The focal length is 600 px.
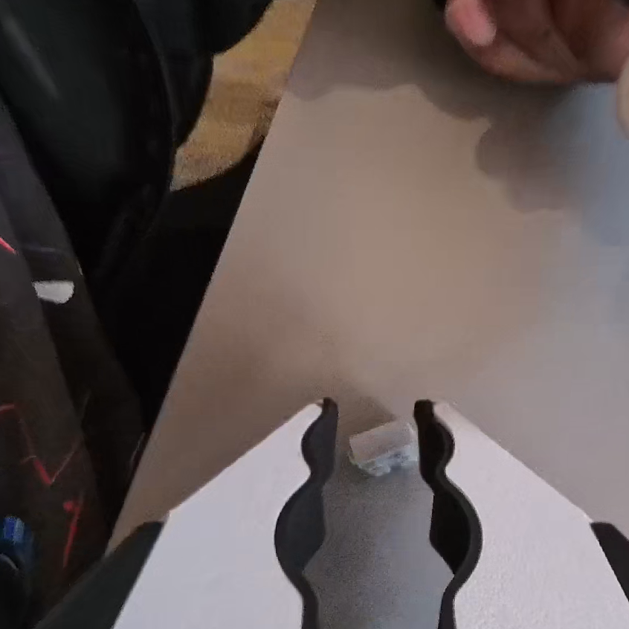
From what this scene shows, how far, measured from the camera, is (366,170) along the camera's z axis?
0.208 meters

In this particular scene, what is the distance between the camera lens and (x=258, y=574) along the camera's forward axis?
8.0 centimetres

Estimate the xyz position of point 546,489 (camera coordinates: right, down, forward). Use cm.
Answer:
(4.1, 3.0, 9.6)

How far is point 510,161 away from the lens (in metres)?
0.192

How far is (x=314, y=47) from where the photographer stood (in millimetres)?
235

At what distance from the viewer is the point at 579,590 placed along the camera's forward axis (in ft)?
0.241

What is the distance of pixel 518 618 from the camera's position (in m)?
0.069

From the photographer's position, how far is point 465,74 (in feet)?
0.691

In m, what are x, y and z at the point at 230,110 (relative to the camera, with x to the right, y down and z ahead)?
(-0.145, -0.362, 1.307)

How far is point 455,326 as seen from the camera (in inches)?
6.94

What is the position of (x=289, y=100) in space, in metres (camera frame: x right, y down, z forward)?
(-0.006, -0.068, 0.229)

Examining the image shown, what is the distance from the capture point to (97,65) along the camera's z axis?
0.774 feet
